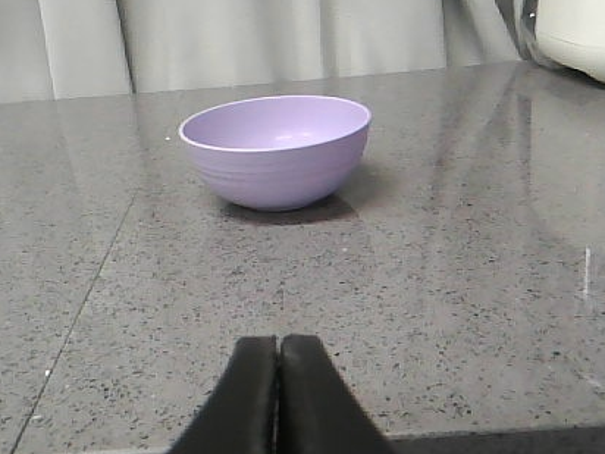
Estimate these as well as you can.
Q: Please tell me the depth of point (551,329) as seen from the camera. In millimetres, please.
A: ~351mm
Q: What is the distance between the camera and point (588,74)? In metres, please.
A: ~0.744m
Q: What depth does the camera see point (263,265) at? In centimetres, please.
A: ~43.1cm
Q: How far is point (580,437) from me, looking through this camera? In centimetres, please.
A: ~29.4cm
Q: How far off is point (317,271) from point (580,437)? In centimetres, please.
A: ~17.1cm
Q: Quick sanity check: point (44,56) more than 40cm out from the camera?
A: yes
